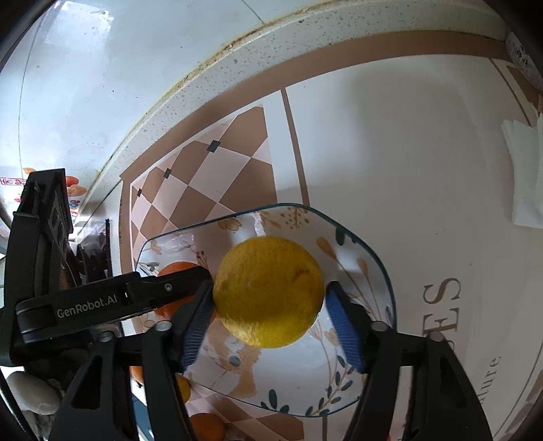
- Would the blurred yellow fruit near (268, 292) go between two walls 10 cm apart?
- Yep
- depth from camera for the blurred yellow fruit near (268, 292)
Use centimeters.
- About 9.0 cm
